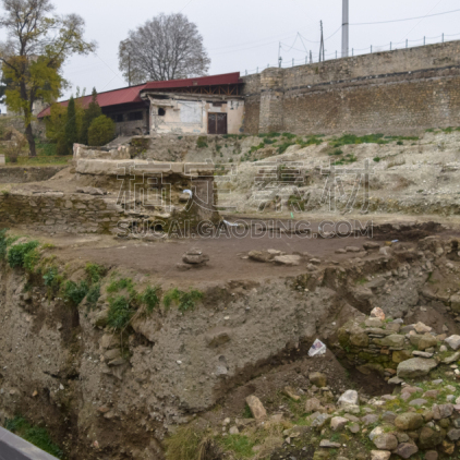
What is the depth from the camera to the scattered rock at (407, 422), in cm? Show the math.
Opposite edges: (394, 421), (423, 421)
Actual size across the line of sight ≈ 26.7 cm
Apparent size = 423 - 394 = 29 px
Focal length ≈ 520 px
Distance = focal length * actual size / apparent size = 520 * 26.7 / 29 = 478.8 cm
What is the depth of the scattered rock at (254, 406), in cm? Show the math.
Opposite edges: (249, 395), (262, 421)
Actual size across the line of sight ≈ 30.2 cm
Apparent size = sqrt((262 - 249)^2 + (421 - 395)^2) = 29 px
Distance = focal length * actual size / apparent size = 520 * 30.2 / 29 = 541.5 cm
